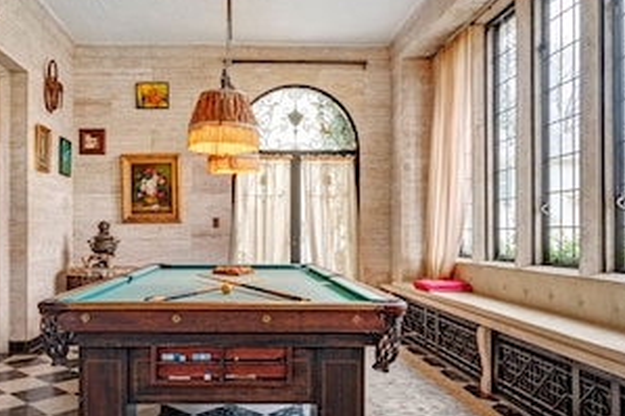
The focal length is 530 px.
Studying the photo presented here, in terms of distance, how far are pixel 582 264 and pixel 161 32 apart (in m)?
4.76

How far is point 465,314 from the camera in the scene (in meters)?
4.36

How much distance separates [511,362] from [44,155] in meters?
4.66

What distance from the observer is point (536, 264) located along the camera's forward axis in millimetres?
4607

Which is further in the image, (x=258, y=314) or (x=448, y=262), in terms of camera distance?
(x=448, y=262)

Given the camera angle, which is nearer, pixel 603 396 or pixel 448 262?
pixel 603 396

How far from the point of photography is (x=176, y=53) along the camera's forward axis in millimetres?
6335

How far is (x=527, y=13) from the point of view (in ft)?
15.3

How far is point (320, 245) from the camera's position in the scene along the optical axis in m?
6.72

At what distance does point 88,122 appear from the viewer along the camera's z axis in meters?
6.22

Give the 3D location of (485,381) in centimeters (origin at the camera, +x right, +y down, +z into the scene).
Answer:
(122, 126, 407)

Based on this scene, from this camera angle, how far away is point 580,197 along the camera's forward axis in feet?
12.5

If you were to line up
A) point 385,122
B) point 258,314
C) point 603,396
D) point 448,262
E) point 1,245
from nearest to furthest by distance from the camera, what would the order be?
1. point 258,314
2. point 603,396
3. point 1,245
4. point 448,262
5. point 385,122

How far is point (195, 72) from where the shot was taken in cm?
637

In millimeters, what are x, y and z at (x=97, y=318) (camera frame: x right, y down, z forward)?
(-975, 497, 2262)

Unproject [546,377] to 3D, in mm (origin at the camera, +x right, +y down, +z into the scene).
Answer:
(1409, 1051, 3524)

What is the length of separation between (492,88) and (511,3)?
81 centimetres

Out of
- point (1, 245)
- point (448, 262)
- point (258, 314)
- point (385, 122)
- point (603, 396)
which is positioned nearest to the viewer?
point (258, 314)

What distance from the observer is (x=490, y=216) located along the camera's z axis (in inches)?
215

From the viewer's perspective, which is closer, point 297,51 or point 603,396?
point 603,396

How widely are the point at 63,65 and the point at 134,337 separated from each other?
470cm

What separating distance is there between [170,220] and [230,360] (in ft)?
13.5

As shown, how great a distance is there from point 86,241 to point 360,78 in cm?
394
